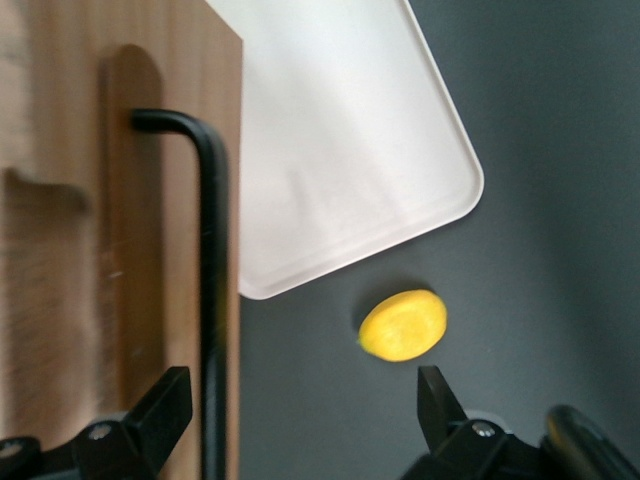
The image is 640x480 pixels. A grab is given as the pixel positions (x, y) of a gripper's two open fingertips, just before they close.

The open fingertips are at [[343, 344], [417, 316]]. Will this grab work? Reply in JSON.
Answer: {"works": false, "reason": "finger_hits_object"}

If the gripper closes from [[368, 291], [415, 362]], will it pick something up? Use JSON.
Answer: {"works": true}

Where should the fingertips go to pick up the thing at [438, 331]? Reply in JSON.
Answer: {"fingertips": [[377, 284], [429, 357]]}

